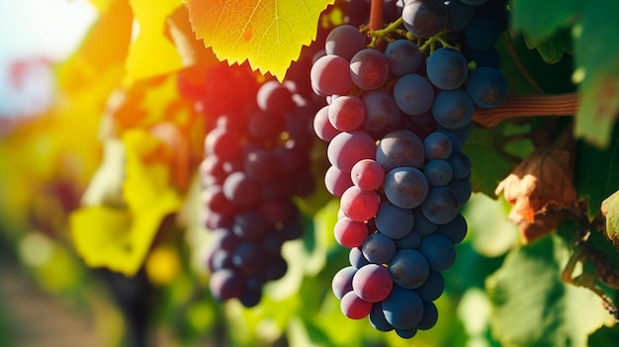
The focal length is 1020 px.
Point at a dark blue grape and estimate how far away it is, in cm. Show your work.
Pixel: (399, 150)
Opposite edges: (376, 153), (422, 147)
Apparent span = sqrt((422 - 376)^2 + (153 - 147)^2) = 46 px
Physical span: about 1.8 cm
Depth = focal length * physical span / apparent span = 1020 * 1.8 / 46 = 39.9 cm
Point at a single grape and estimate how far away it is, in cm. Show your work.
Pixel: (380, 113)
Opposite edges: (378, 90), (382, 136)
Apparent span = sqrt((382 - 378)^2 + (136 - 90)^2) = 46 px
Physical span: about 1.8 cm
Depth = focal length * physical span / apparent span = 1020 * 1.8 / 46 = 39.9 cm
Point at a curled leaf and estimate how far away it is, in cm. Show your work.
Pixel: (542, 187)
Opposite edges: (524, 238), (569, 129)
Apparent span = sqrt((569 - 524)^2 + (238 - 129)^2) = 118 px
Physical span: about 5.0 cm
Depth = focal length * physical span / apparent span = 1020 * 5.0 / 118 = 43.2 cm
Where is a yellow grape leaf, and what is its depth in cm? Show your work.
Pixel: (133, 220)
Opposite edges: (101, 266), (160, 141)
Apparent span = sqrt((160 - 101)^2 + (266 - 141)^2) = 138 px
Physical span: about 9.1 cm
Depth = focal length * physical span / apparent span = 1020 * 9.1 / 138 = 67.3 cm
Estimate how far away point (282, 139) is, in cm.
52.4
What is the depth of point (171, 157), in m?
0.678
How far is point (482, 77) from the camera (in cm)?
40.2
